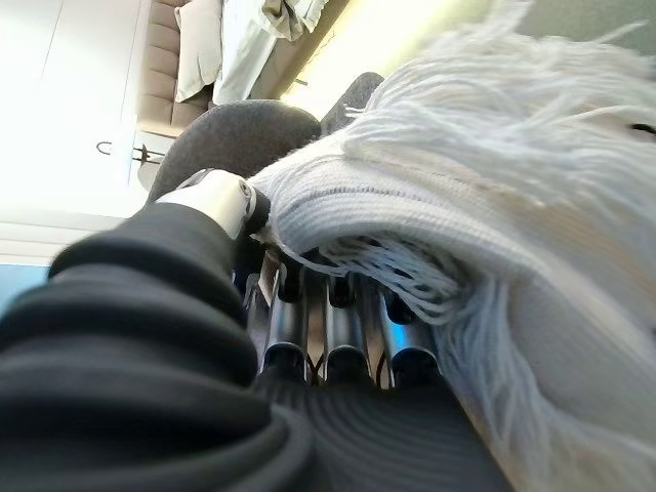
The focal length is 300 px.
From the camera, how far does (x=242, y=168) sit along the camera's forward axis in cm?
94.0

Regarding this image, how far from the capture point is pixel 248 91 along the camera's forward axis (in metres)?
2.104

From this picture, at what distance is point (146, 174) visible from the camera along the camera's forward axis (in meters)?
1.633

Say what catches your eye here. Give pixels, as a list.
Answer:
- cushion (492, 205)
